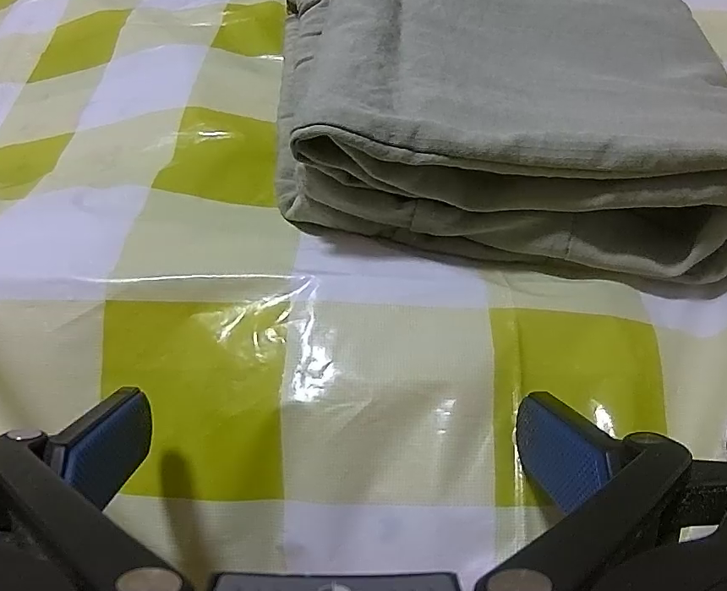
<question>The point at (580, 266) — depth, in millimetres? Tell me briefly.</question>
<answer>Looks like 194 millimeters.</answer>
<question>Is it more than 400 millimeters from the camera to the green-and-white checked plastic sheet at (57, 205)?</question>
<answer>No</answer>
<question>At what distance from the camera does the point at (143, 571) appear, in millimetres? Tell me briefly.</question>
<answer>Depth: 62 millimeters.</answer>
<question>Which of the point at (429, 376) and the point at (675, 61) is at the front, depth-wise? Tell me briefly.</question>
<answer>Closer: the point at (429, 376)</answer>
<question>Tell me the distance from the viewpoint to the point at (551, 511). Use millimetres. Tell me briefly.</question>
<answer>I'd say 148 millimeters.</answer>
